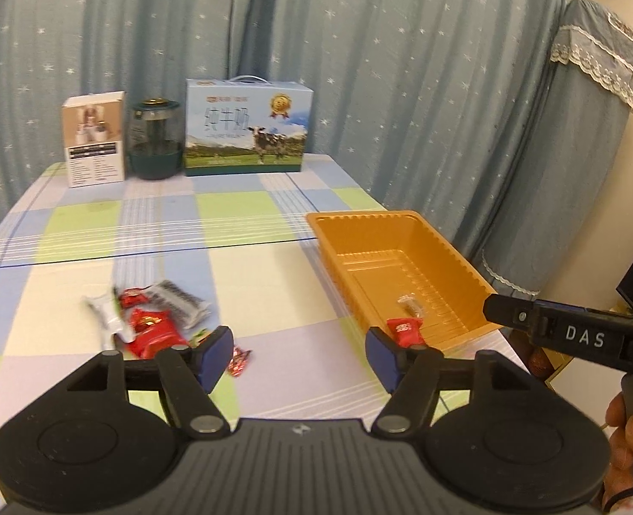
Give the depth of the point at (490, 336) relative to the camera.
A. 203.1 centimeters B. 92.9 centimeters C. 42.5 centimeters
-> C. 42.5 centimeters
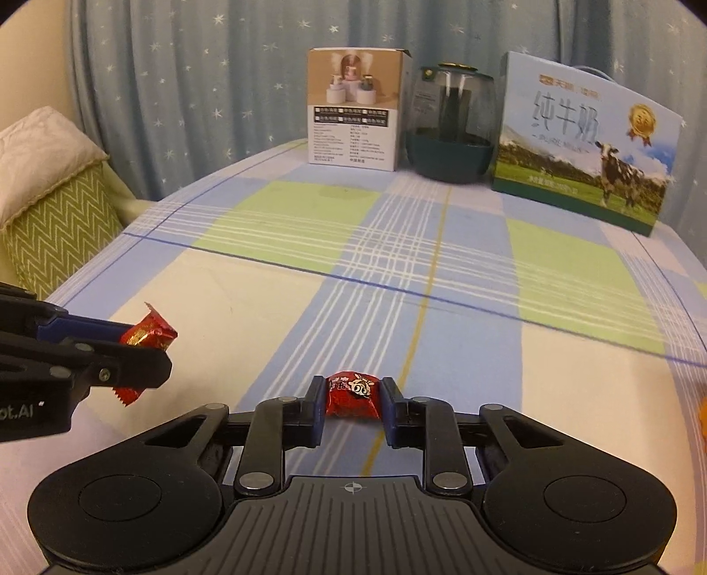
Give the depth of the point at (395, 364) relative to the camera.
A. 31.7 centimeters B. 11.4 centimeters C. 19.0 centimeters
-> C. 19.0 centimeters
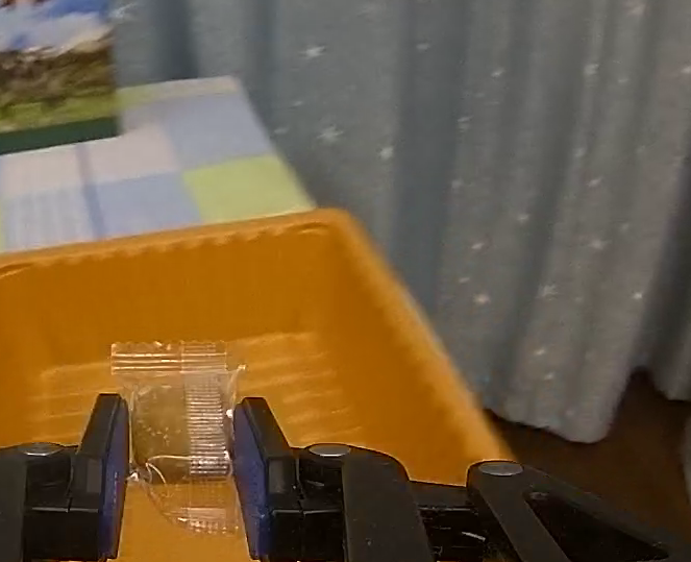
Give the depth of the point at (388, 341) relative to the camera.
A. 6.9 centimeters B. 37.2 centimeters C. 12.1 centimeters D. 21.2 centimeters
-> B. 37.2 centimeters
